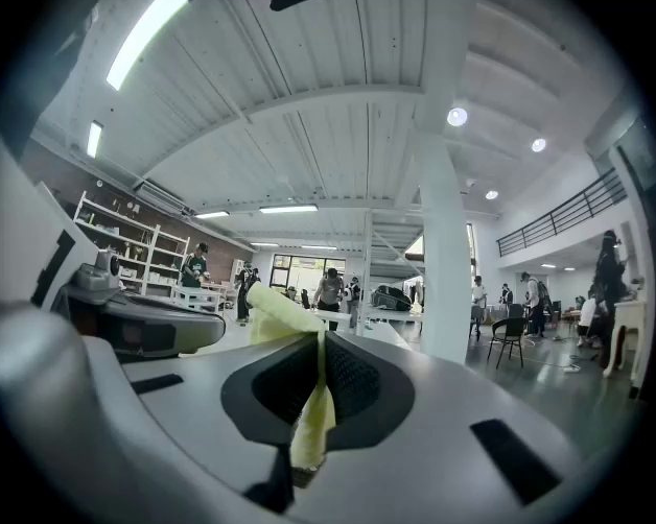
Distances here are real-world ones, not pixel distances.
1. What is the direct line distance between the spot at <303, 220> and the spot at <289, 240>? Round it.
~1.0 m
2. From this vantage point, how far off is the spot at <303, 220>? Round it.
~4.1 m
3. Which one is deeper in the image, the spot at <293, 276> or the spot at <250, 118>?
the spot at <293, 276>
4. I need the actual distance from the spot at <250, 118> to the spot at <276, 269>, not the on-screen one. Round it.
~4.3 m
